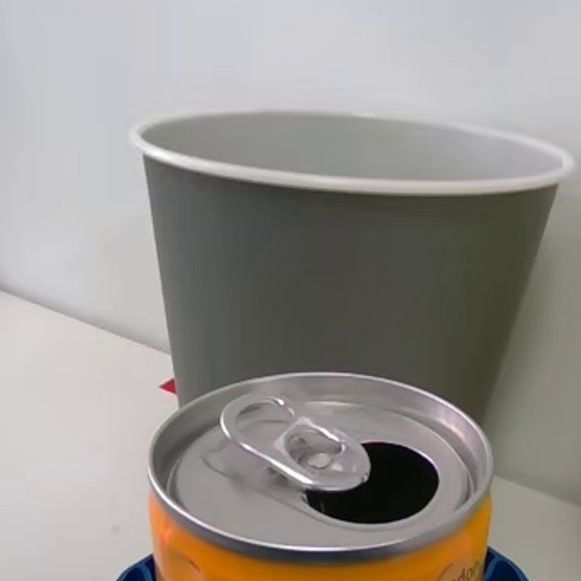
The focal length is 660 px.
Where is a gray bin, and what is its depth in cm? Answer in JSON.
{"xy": [429, 257], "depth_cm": 25.5}
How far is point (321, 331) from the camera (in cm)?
27.2
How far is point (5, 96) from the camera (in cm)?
59.2
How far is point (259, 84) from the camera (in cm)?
45.5
